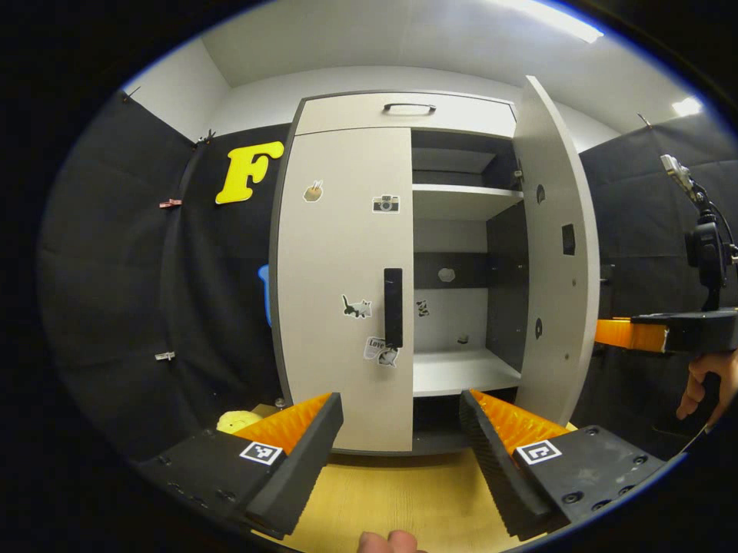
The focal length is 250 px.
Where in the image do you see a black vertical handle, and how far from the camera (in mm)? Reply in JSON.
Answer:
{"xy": [393, 307], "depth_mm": 390}

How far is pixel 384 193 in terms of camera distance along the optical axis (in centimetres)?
42.8

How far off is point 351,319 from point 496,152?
0.571 metres

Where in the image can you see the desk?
[400, 500]

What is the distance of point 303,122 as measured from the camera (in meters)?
0.448

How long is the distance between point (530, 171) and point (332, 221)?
0.394 metres

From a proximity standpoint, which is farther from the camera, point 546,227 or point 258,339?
point 258,339

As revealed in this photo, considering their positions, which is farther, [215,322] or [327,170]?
[215,322]

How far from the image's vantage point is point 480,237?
0.690m

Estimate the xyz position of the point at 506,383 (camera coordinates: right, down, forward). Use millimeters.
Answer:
(289, 265, 423)

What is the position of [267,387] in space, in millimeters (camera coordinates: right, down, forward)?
(-435, 516, 869)

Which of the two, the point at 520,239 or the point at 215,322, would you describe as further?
the point at 215,322

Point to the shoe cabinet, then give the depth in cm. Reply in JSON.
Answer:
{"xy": [407, 115], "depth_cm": 42.8}

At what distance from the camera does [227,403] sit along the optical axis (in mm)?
862

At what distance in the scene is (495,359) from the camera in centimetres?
57.0

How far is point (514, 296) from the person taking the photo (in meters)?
0.505

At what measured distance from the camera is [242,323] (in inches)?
33.62

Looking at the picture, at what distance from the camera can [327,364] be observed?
44.1cm

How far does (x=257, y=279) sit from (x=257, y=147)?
636 mm

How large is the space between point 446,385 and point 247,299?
75.4 cm
